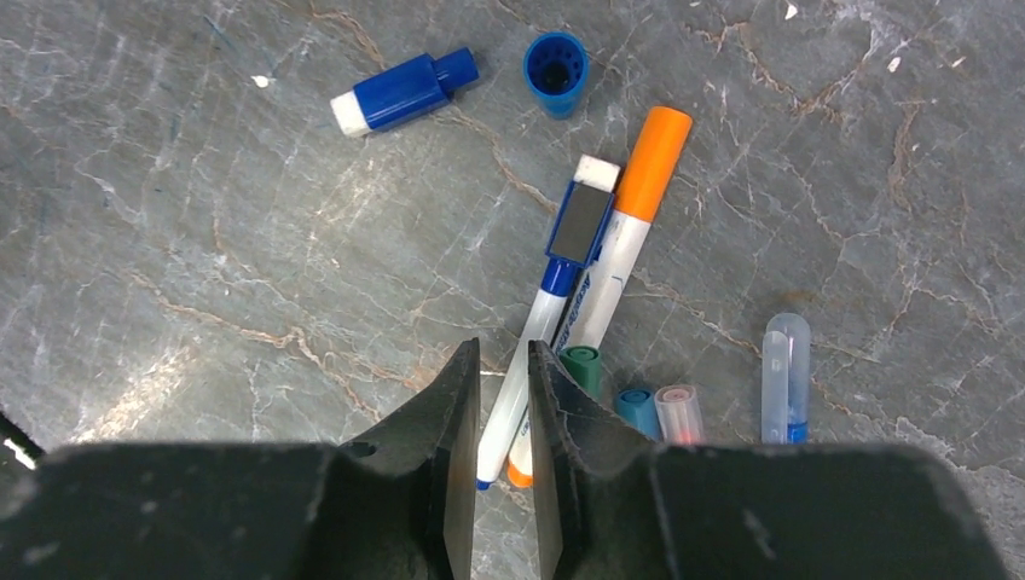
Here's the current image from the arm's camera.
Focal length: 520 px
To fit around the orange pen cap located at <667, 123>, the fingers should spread 0.5 in.
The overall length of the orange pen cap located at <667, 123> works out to 1.2 in.
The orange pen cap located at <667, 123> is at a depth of 5.5 in.
